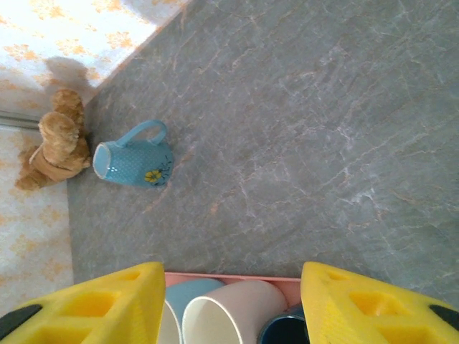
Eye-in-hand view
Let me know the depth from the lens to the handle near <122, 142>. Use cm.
42.1

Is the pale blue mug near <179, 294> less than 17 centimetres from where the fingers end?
No

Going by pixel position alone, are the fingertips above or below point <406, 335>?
Above

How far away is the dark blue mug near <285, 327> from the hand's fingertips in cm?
21.8

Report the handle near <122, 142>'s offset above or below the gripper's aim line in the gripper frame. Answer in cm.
down: 7.5

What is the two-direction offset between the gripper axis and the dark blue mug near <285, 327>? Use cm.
right: 5.1 / down: 18.3

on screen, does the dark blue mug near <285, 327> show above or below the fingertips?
Below

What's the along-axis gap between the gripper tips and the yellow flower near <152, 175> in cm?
33.3

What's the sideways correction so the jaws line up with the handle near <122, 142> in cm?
left: 16.6

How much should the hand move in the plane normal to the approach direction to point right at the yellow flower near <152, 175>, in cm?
left: 12.9 / down: 13.4

